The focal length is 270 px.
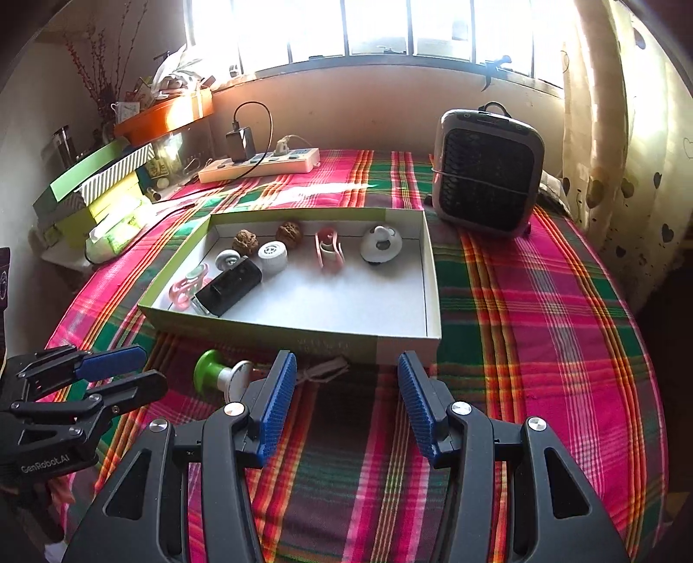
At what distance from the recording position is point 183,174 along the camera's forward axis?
53.1 cm

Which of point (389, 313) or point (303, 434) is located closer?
point (303, 434)

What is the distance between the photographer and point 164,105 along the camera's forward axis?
37.1cm

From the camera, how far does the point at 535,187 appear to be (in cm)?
20.1

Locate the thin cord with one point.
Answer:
[323,368]

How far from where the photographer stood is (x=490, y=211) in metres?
0.237

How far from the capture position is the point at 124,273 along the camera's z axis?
11.07 inches

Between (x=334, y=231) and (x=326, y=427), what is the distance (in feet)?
0.581

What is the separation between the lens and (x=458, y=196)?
0.818 feet

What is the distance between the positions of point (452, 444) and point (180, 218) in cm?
45.2

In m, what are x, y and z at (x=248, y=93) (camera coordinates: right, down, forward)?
(-0.241, -0.491, 0.500)

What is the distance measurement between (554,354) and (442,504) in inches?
5.56

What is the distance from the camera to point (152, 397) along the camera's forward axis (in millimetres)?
114

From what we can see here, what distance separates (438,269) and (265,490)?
22.3 centimetres

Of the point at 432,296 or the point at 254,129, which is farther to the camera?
the point at 254,129

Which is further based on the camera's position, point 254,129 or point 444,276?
point 254,129

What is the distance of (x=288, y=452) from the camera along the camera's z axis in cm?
13.6

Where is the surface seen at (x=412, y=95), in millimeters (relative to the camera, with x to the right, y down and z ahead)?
(143, -414, 441)
